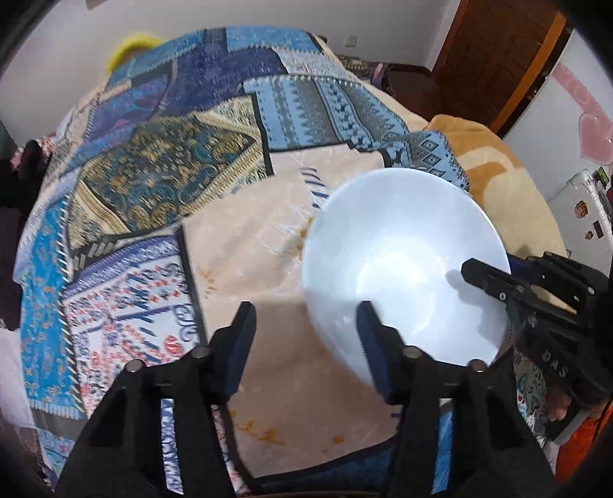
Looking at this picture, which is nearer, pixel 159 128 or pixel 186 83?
pixel 159 128

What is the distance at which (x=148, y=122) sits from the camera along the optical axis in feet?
0.708

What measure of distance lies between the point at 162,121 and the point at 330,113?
21.2 centimetres

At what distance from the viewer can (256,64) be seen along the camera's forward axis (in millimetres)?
278

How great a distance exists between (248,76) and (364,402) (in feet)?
1.266

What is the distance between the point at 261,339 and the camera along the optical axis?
141 mm

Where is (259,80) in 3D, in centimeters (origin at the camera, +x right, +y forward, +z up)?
(-6.6, 26.0, 22.9)

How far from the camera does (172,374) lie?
63 mm

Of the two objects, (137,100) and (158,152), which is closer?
(158,152)

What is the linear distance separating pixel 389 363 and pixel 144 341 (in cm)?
15.6

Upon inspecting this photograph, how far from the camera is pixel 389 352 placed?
78 mm

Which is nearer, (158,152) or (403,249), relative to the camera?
(403,249)

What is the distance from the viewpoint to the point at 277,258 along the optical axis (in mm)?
157

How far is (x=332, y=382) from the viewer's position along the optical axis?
0.406 feet

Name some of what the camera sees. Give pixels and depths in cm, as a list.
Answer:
- patchwork blanket [161,184]: 18.3 cm

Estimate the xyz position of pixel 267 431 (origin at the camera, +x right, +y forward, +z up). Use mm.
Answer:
(-23, 106, -108)

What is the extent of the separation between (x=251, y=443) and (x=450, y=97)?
214.4cm

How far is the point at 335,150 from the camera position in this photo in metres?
0.243
